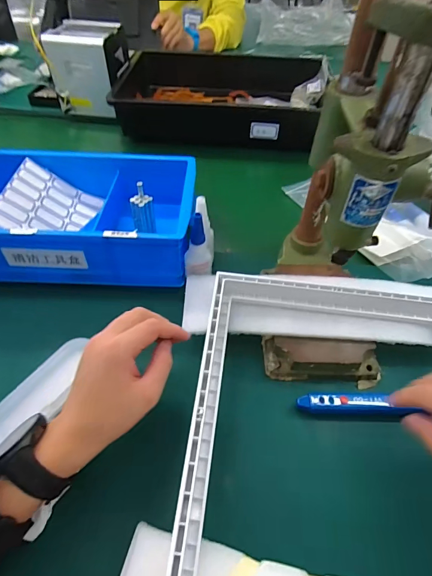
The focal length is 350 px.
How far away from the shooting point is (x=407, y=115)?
232 millimetres

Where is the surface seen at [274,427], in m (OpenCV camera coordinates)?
(0.062, 0.146, 0.368)

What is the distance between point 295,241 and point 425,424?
10.21 inches

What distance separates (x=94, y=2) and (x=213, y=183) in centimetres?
58.3

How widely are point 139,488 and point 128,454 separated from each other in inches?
1.33

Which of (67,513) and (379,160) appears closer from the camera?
(379,160)

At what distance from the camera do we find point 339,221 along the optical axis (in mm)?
299

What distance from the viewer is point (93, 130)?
0.769 meters

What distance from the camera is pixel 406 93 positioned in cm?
22.2

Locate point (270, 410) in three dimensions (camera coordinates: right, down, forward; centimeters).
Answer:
(5.9, 13.2, 37.9)

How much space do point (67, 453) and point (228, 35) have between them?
44.58 inches

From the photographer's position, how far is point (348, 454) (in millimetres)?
351

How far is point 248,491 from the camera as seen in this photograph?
32.9 centimetres

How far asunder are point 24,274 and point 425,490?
0.499 meters

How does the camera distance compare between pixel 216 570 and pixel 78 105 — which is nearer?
pixel 216 570

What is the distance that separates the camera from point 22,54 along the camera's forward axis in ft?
3.066

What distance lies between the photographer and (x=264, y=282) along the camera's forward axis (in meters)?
0.399

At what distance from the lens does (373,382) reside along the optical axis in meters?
0.393

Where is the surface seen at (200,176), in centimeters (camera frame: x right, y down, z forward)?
(-3.4, -24.7, 77.8)

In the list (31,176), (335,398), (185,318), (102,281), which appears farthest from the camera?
(31,176)

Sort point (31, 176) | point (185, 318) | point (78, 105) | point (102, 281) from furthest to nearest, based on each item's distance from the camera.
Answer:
point (78, 105), point (31, 176), point (102, 281), point (185, 318)

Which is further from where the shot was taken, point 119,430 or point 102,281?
point 102,281

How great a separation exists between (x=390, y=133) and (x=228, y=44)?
38.96 inches
